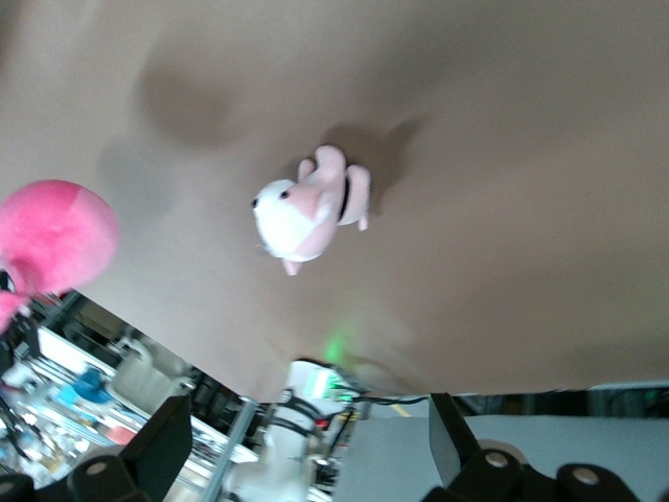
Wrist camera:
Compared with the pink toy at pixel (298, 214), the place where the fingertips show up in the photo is lower.
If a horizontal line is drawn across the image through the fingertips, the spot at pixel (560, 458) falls below it.
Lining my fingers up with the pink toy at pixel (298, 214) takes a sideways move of 3.4 centimeters to the left.
